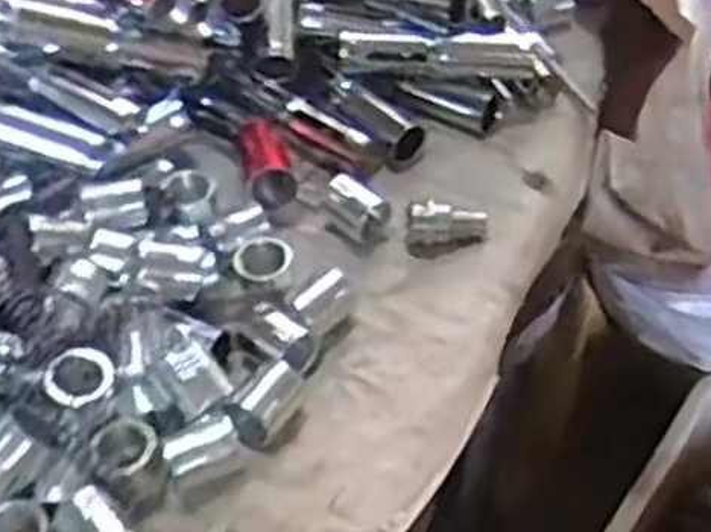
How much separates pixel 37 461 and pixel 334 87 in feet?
0.999

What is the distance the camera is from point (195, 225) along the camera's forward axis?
583 millimetres

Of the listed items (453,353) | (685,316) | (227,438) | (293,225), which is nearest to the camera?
(227,438)

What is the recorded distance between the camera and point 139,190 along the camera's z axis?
57.3cm

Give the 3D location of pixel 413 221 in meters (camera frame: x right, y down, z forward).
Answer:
(0.034, -0.026, 0.595)

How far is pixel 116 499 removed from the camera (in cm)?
47.2

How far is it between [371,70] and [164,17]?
0.134 metres

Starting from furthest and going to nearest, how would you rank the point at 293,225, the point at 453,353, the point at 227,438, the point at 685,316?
the point at 685,316
the point at 293,225
the point at 453,353
the point at 227,438

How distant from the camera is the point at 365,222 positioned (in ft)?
1.944

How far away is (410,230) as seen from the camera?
0.594 m

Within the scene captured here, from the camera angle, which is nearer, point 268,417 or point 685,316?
point 268,417

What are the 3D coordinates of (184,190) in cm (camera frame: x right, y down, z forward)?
(-9.8, -4.3, 59.5)

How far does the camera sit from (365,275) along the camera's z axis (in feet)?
1.913

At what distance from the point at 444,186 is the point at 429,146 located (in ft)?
0.098

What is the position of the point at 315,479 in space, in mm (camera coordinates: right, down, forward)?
(-19, 101, 492)

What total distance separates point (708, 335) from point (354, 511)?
0.467 m

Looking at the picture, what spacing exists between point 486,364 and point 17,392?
23.5cm

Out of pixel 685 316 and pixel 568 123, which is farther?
pixel 685 316

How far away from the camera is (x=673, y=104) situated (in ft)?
1.924

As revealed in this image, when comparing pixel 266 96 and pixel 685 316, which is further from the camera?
pixel 685 316

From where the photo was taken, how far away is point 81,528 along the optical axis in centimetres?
46.5

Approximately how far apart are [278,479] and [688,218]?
305 millimetres

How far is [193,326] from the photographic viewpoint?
53.4cm
